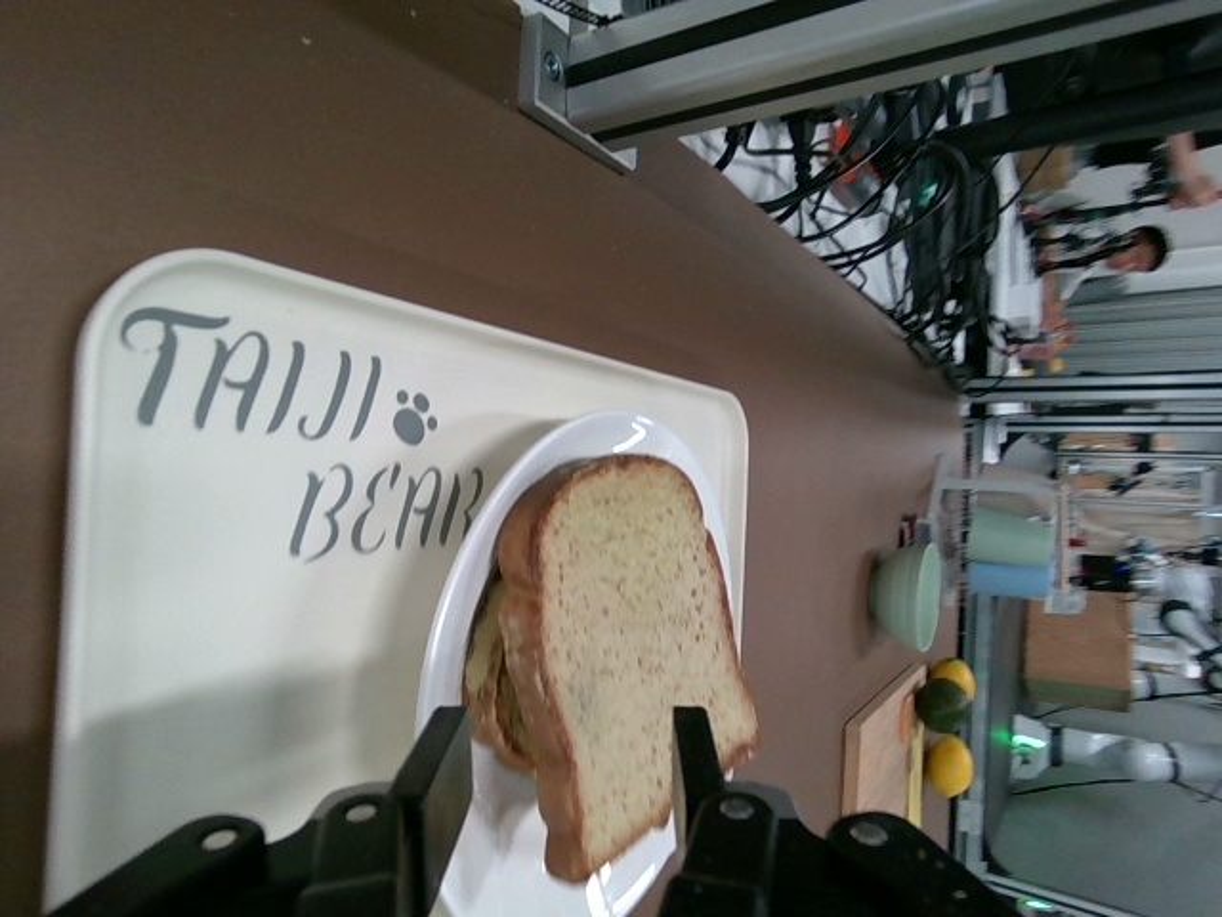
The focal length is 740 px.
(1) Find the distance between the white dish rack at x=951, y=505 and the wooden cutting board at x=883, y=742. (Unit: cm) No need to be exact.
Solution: 43
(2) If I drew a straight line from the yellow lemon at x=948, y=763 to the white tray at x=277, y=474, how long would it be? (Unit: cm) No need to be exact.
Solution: 111
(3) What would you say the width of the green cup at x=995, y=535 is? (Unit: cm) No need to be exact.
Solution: 7
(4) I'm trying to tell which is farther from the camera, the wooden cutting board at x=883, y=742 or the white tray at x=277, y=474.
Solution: wooden cutting board
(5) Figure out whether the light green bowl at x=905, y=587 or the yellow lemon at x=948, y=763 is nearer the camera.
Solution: light green bowl
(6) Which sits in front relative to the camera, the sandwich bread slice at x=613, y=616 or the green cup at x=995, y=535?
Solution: sandwich bread slice
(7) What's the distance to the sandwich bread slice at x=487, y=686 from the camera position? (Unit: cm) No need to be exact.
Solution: 27
